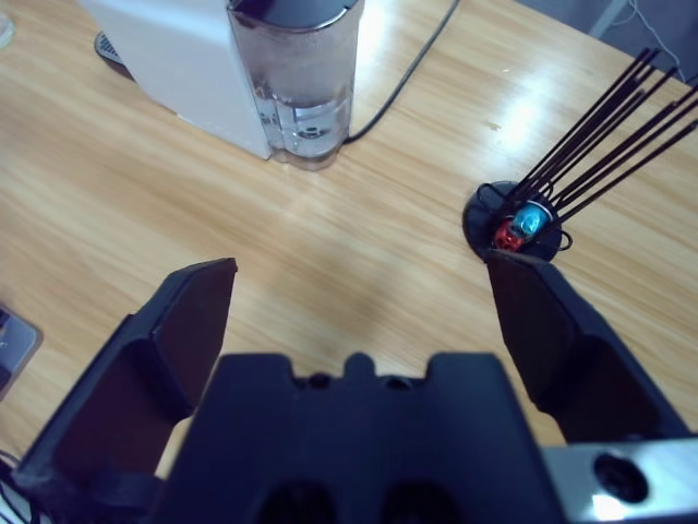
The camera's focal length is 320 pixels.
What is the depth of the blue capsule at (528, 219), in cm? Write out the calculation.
True span: about 2.7 cm
Edges: (519, 210), (539, 230)
Span in pixels = sqrt((539 - 519)^2 + (230 - 210)^2) = 28 px
Distance = focal length * true span / span in pixels = 320 * 2.7 / 28 = 30.9 cm
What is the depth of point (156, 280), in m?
0.33
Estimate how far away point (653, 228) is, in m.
0.38
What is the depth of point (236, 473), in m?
0.05
